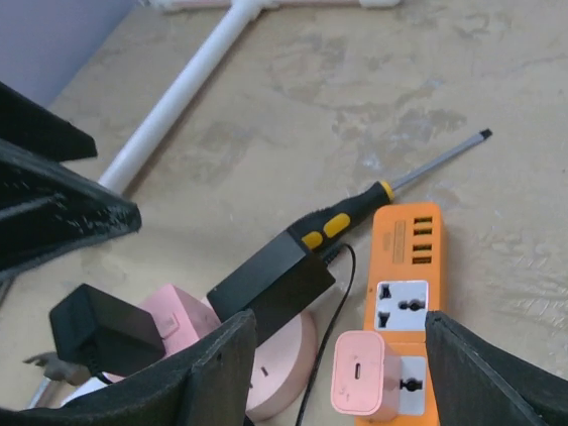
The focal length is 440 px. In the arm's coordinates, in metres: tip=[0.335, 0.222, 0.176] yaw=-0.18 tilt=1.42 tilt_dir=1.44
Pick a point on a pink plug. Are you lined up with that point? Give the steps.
Pink plug: pixel (365, 370)
Going straight down, the gripper lands at: (413, 414)
Offset right in the image ~ -0.015 m
Offset up in the image ~ 0.012 m
Image right, in the arm's axes = (cos(yaw), sin(yaw)) = (cos(-0.18), sin(-0.18)) = (0.984, -0.179)
Image up, in the arm's axes = (-sin(yaw), cos(yaw)) = (0.179, 0.984)
Move = offset right * image right + offset up * image up = -0.015 * (0.984, -0.179) + 0.012 * (0.179, 0.984) = (-0.013, 0.014) m
Goal = tip + move = (0.335, 0.222) + (-0.013, 0.014) = (0.322, 0.236) m
Distance to move = sqrt((-0.013)**2 + 0.014**2) = 0.019 m
Lined up (within 0.02 m)? 0.019 < 0.02, so yes
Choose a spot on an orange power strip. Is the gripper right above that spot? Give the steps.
Orange power strip: pixel (408, 237)
Going straight down, the gripper lands at: (413, 414)
Offset right in the image ~ 0.007 m
Offset up in the image ~ 0.115 m
Image right, in the arm's axes = (cos(yaw), sin(yaw)) = (cos(-0.18), sin(-0.18)) = (0.984, -0.179)
Image up, in the arm's axes = (-sin(yaw), cos(yaw)) = (0.179, 0.984)
Move = offset right * image right + offset up * image up = 0.007 * (0.984, -0.179) + 0.115 * (0.179, 0.984) = (0.027, 0.112) m
Goal = tip + move = (0.335, 0.222) + (0.027, 0.112) = (0.362, 0.334) m
Distance to move = sqrt(0.027**2 + 0.112**2) = 0.115 m
Lined up (within 0.02 m)? 0.115 >= 0.02, so no
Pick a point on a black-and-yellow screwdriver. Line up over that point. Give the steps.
Black-and-yellow screwdriver: pixel (321, 227)
Going straight down, the gripper lands at: (413, 414)
Offset right in the image ~ -0.057 m
Offset up in the image ~ 0.141 m
Image right, in the arm's axes = (cos(yaw), sin(yaw)) = (cos(-0.18), sin(-0.18)) = (0.984, -0.179)
Image up, in the arm's axes = (-sin(yaw), cos(yaw)) = (0.179, 0.984)
Move = offset right * image right + offset up * image up = -0.057 * (0.984, -0.179) + 0.141 * (0.179, 0.984) = (-0.031, 0.149) m
Goal = tip + move = (0.335, 0.222) + (-0.031, 0.149) = (0.304, 0.371) m
Distance to move = sqrt((-0.031)**2 + 0.149**2) = 0.152 m
Lined up before the move (within 0.02 m)? 0.152 >= 0.02, so no
